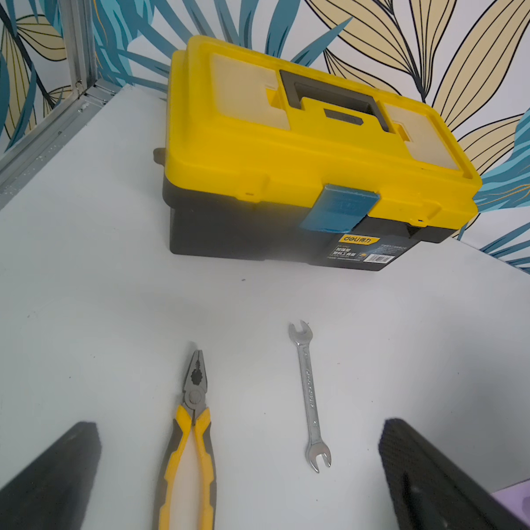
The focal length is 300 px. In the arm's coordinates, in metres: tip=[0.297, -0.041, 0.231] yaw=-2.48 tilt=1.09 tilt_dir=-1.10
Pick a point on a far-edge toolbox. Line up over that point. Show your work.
Far-edge toolbox: pixel (297, 151)
Spot straight below the gripper: (156, 458)
Gap right in the image ≈ 0.069 m
Gap up in the image ≈ 0.207 m
Image right, in the arm's axes = (cos(yaw), sin(yaw)) = (cos(-2.48), sin(-2.48)) = (-0.789, -0.614)
Image up, in the arm's axes = (-sin(yaw), cos(yaw)) = (0.614, -0.789)
Move = gap right · image right + gap up · image up = 0.069 · (-0.789, -0.614) + 0.207 · (0.614, -0.789) = (0.073, -0.206) m
New position = tip + move = (0.297, -0.041) + (0.073, -0.206) = (0.370, -0.247) m
Length of the move = √(0.073² + (-0.206)²) = 0.219 m
Lined up to begin with (within 0.02 m)? 0.219 ≥ 0.02, so no
